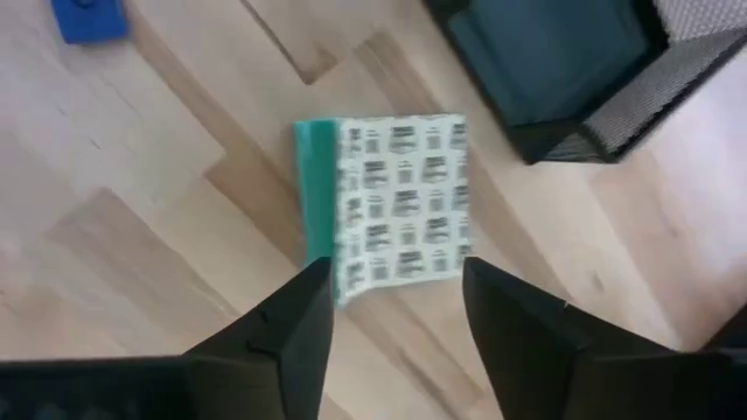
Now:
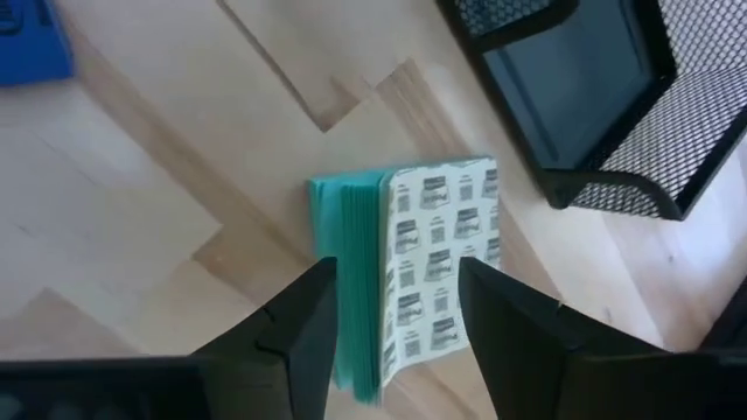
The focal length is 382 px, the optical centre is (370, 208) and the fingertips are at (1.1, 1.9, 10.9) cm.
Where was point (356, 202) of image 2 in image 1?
[331, 141]
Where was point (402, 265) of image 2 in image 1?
[370, 198]
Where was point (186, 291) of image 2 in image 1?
[197, 200]
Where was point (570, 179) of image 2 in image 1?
[545, 138]
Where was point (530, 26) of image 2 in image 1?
out of view
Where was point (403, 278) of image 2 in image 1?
[372, 210]
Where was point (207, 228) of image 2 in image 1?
[214, 152]
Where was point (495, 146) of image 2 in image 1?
[468, 106]
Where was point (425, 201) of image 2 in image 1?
[393, 146]
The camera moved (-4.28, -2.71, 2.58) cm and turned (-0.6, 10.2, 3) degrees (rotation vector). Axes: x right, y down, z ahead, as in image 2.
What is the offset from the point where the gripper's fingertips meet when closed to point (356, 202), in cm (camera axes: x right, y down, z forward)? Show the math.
In image 1: (331, 141)
Lens distortion: small
Without the rotation = (331, 141) rotated by (0.6, -10.2, -3) degrees = (256, 138)
Disparity in x = 256 - 356 = -100 px
Pixels from centre = 256 - 370 = -114 px
Depth = (focal length · move right - pixels from centre · move ahead) / disparity = (382 · (-4.28) - (-114) · 2.58) / (-100) = (-1634.96 - (-294.12)) / (-100) = -1340.84 / (-100) = 13.4 cm
Right of the camera = (x - centre x) · depth / focal length = (356 - 370) · 13.4 / 382 = -0.5 cm
Down from the camera = (y - centre y) · depth / focal length = (202 - 208) · 13.4 / 382 = -0.2 cm
From the fingertips = (right, down, depth) - fingertips = (-0.5, -0.2, 13.4) - (1.1, 1.9, 10.9) = (-1.6, -2.1, 2.5) cm
Between the fingers? no
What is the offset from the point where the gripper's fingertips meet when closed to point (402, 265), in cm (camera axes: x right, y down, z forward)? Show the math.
In image 1: (370, 198)
Lens distortion: small
Without the rotation = (370, 198) rotated by (0.6, -10.2, -3) degrees = (301, 196)
Disparity in x = 301 - 402 = -101 px
Pixels from centre = 301 - 370 = -69 px
Depth = (focal length · move right - pixels from centre · move ahead) / disparity = (382 · (-4.28) - (-69) · 2.58) / (-101) = (-1634.96 - (-178.02)) / (-101) = -1456.94 / (-101) = 14.4 cm
Right of the camera = (x - centre x) · depth / focal length = (402 - 370) · 14.4 / 382 = 1.2 cm
Down from the camera = (y - centre y) · depth / focal length = (265 - 208) · 14.4 / 382 = 2.1 cm
From the fingertips = (right, down, depth) - fingertips = (1.2, 2.1, 14.4) - (1.1, 1.9, 10.9) = (0.1, 0.2, 3.5) cm
Between the fingers? no
